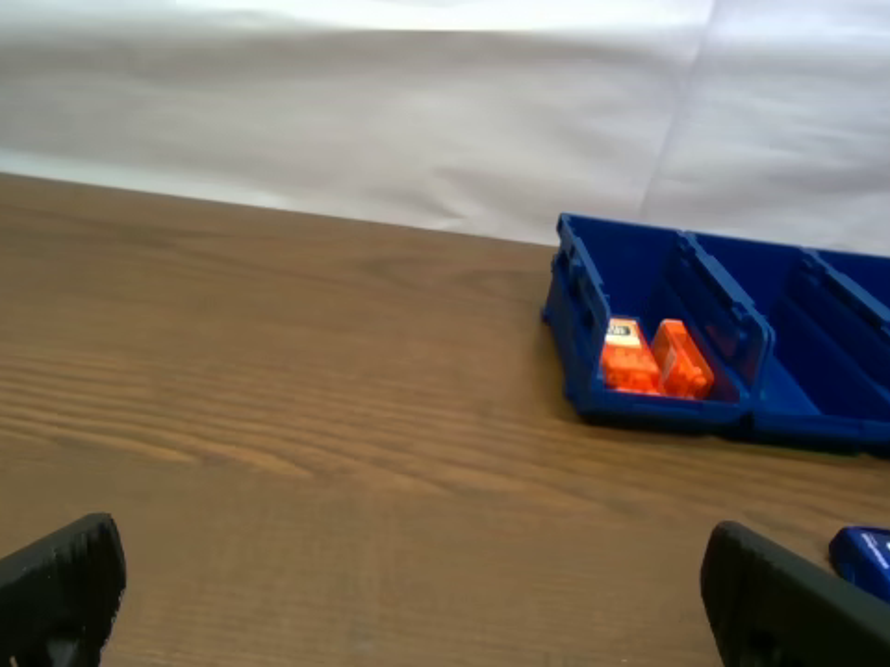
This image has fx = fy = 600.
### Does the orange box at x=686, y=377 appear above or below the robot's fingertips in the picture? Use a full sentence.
In the picture, the orange box at x=686, y=377 is above the robot's fingertips.

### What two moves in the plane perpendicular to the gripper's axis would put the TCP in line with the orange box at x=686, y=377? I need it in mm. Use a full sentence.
Aligning the claw with the orange box at x=686, y=377 in the gripper's frame takes 160 millimetres right and 114 millimetres down.

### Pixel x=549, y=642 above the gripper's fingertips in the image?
No.

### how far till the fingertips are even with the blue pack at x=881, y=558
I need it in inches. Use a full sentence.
The remaining forward travel before the fingers are even with the blue pack at x=881, y=558 is 5.9 inches.

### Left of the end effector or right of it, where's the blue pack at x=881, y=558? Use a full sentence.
The blue pack at x=881, y=558 lies to the gripper's right.

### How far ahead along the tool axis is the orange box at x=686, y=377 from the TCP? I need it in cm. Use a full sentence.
Along the tool axis, the orange box at x=686, y=377 sits beyond the tool tip by 25.9 centimetres.

